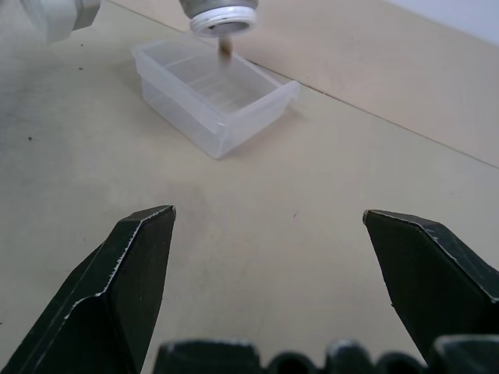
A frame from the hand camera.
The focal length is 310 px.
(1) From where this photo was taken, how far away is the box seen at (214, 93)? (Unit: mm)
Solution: 276
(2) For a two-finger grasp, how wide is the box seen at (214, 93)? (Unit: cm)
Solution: 11.7
